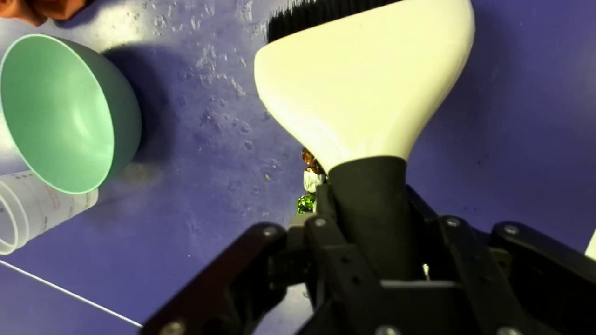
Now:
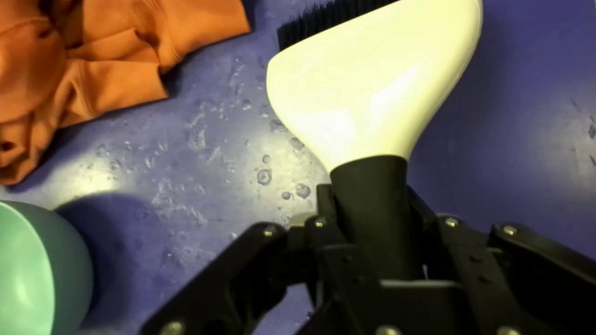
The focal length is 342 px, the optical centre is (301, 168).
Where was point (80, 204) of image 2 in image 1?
[127, 52]
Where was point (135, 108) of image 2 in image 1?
out of view
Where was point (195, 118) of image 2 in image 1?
out of view
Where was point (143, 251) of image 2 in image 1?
[185, 109]
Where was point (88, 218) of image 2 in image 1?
[135, 68]
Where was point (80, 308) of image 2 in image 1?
[132, 146]
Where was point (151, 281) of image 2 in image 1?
[190, 136]
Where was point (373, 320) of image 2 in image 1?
on the gripper
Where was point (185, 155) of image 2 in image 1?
[230, 23]
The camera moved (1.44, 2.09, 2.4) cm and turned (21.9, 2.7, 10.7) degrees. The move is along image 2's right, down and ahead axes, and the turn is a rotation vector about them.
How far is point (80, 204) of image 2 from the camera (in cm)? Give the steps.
Same point in image 1: (127, 52)
Lens distortion: small
Corrected for the turn = (127, 52) rotated by (-21.9, -2.7, -10.7) degrees = (106, 220)
Disparity in x = 106 - 80 = 26 px
Pixels from centre = 106 - 301 = -195 px
Depth = (focal length * move right - pixels from centre * move ahead) / disparity = (342 * 1.44 - (-195) * 2.4) / 26 = (492.48 - (-468)) / 26 = 960.48 / 26 = 36.9 cm
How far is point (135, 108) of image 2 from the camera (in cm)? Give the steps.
Same point in image 1: out of view, so can't triangulate
Depth ~ 34.7 cm
